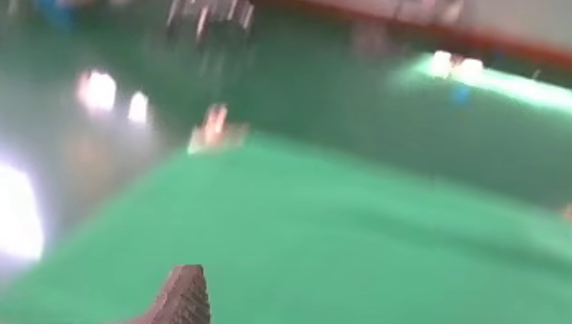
depth order the surface at (347, 214) vs the surface at (531, 14) - farther:
the surface at (531, 14)
the surface at (235, 142) z distance from camera:
849 millimetres
line length the surface at (533, 291) to the surface at (235, 142):
376 millimetres
range the surface at (519, 232) to the surface at (490, 275):
82 millimetres
the surface at (519, 232) depth from viewpoint:
736 millimetres
the surface at (490, 275) z-depth:
680 millimetres
